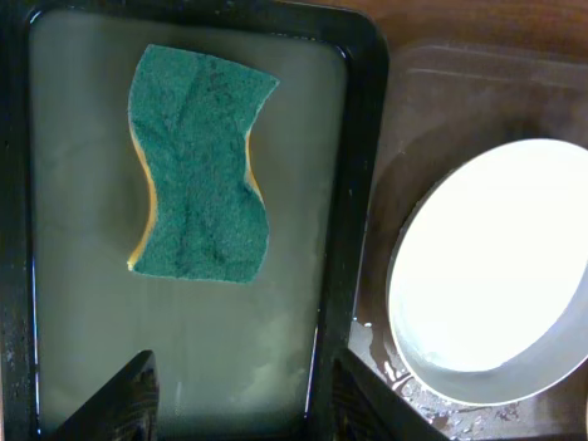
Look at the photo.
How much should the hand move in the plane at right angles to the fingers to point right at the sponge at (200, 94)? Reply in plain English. Shift 2.3 cm left and 4.2 cm up.
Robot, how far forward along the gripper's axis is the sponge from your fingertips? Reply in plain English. That'd be 13.9 cm.
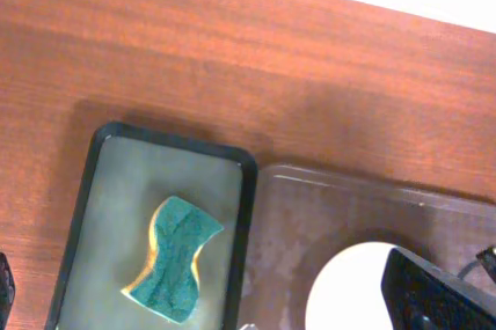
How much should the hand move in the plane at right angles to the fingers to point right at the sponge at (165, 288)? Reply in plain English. Shift 3.6 cm left and 23.4 cm down.
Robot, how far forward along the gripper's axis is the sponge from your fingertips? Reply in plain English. That'd be 20.5 cm.
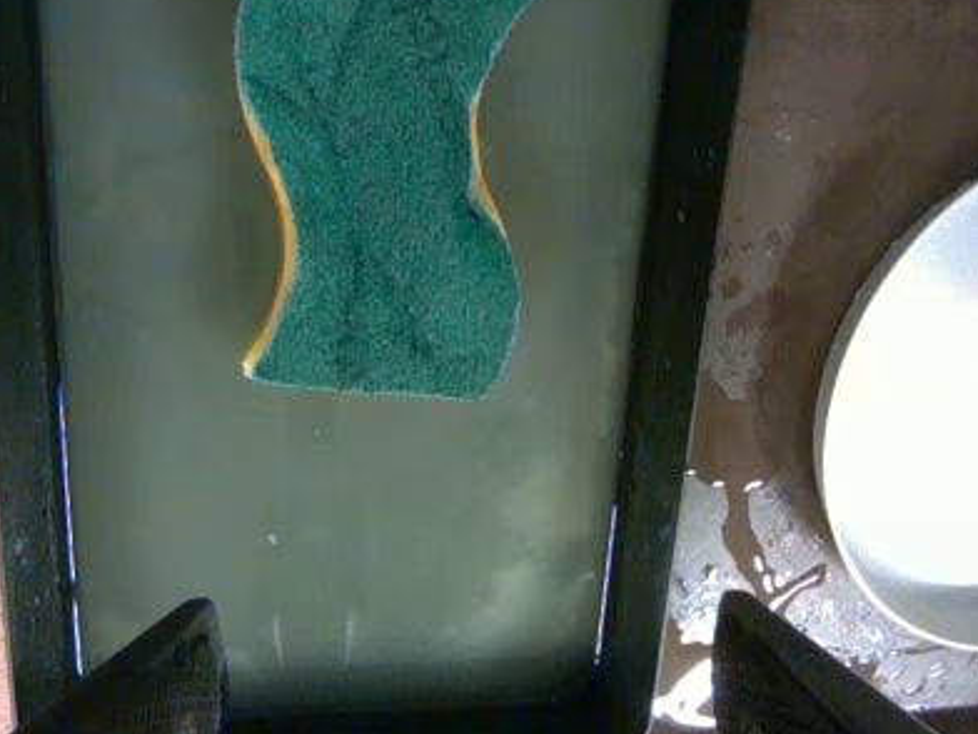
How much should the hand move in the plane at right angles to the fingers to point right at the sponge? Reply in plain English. Shift 2.4 cm left and 5.9 cm up.
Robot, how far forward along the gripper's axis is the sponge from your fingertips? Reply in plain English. That'd be 14.5 cm.
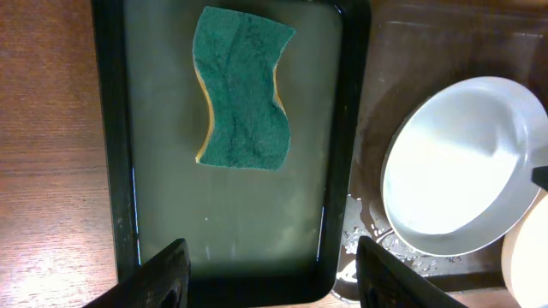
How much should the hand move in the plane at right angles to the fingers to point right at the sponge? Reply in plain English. Shift 2.4 cm left and 5.9 cm up.
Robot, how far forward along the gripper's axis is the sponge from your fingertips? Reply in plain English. That'd be 14.5 cm.
